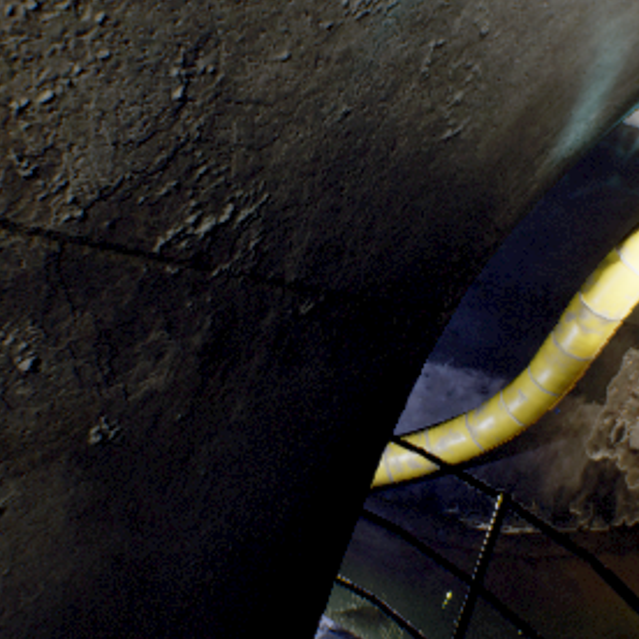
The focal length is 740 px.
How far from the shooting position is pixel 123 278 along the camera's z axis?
118cm

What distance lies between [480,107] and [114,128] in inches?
26.2

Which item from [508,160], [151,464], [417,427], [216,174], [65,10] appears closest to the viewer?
[65,10]

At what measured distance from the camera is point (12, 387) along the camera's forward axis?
1168 mm

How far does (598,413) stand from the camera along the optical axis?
8.20 meters

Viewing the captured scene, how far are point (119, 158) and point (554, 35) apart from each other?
79 cm

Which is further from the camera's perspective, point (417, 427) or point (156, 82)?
point (417, 427)

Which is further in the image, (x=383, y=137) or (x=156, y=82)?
(x=383, y=137)

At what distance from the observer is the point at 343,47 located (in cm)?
111

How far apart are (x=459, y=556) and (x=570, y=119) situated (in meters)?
6.76

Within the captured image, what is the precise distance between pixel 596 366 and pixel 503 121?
279 inches

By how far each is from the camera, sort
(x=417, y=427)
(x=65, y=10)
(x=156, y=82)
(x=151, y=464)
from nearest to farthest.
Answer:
1. (x=65, y=10)
2. (x=156, y=82)
3. (x=151, y=464)
4. (x=417, y=427)

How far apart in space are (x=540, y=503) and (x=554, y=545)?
0.60 m

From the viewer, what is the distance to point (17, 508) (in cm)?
126

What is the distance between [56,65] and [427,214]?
2.49 ft

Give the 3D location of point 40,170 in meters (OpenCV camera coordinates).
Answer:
(-0.37, -0.20, 1.03)

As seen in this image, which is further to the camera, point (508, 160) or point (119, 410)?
point (508, 160)

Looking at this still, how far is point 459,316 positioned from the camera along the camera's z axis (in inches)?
297

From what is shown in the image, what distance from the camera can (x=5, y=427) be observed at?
46.7 inches

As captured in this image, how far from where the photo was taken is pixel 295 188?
1.25 meters

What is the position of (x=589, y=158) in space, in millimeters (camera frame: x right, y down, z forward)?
(2388, -1416, 6309)

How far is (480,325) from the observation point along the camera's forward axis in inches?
297

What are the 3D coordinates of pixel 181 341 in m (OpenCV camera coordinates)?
(-0.23, 0.04, 1.29)
